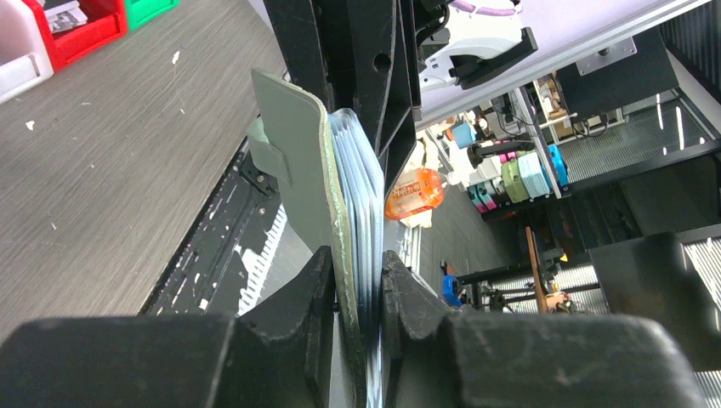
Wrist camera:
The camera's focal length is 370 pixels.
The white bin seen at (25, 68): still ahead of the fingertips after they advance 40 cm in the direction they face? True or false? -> False.
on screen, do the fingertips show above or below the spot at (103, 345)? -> Above.
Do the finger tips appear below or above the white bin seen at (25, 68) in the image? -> Below.
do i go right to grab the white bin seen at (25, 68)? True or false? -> False.
